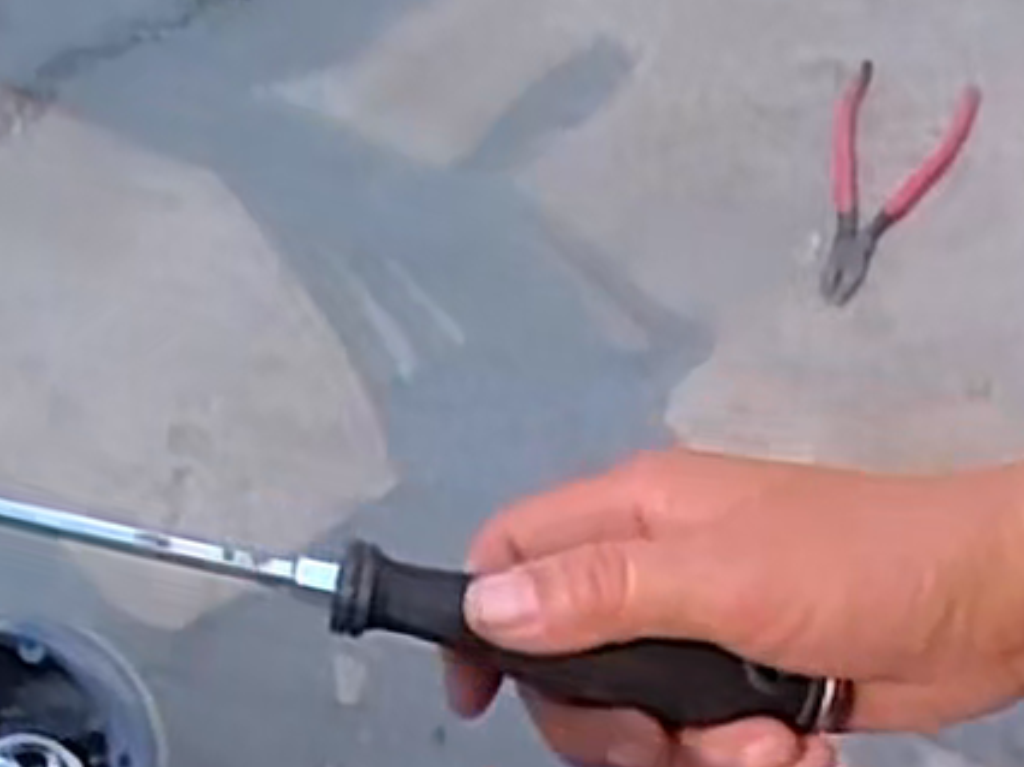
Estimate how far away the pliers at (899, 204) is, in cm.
94.9
